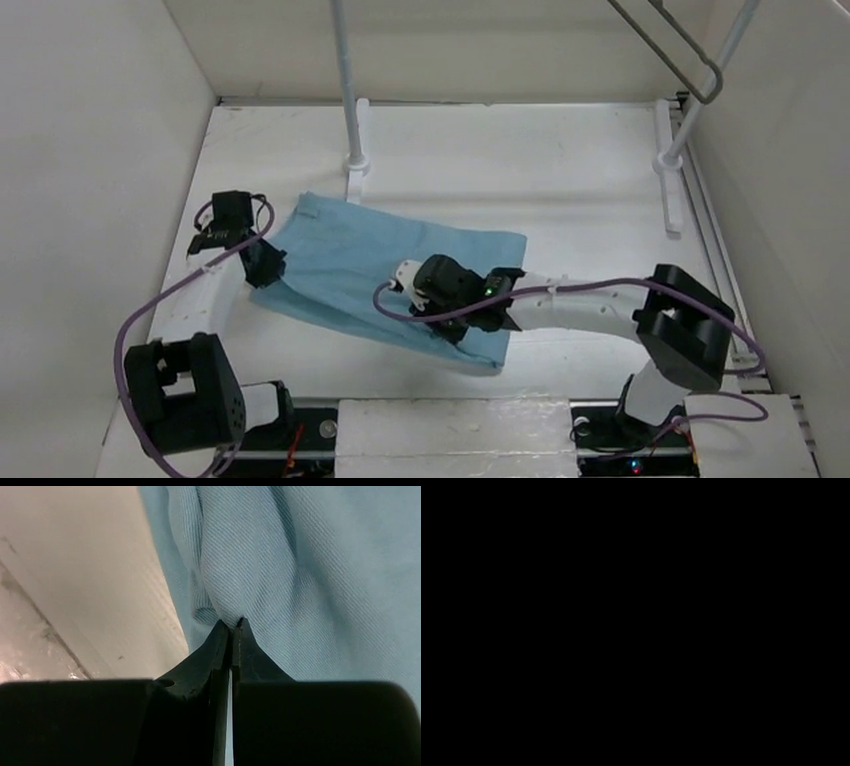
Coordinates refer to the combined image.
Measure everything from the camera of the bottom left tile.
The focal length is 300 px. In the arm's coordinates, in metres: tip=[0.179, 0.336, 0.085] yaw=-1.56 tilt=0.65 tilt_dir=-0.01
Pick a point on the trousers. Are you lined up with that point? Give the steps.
Trousers: pixel (327, 516)
Going straight down, the gripper lands at: (235, 600)
Gap right in the image ≈ 0.052 m
Gap up in the image ≈ 0.052 m
Image right, in the arm's axes = (cos(yaw), sin(yaw)) = (cos(-1.56), sin(-1.56)) = (0.011, -1.000)
Image up, in the arm's axes = (-sin(yaw), cos(yaw)) = (1.000, 0.011)
Move = gap right × image right + gap up × image up = 0.052 × (0.011, -1.000) + 0.052 × (1.000, 0.011) = (0.053, -0.051) m
New position = tip + move = (0.179, 0.336) + (0.053, -0.051) = (0.232, 0.285) m
Length of the move = √(0.053² + (-0.051)²) = 0.074 m
Lined up (within 0.02 m)? 0.074 ≥ 0.02, so no
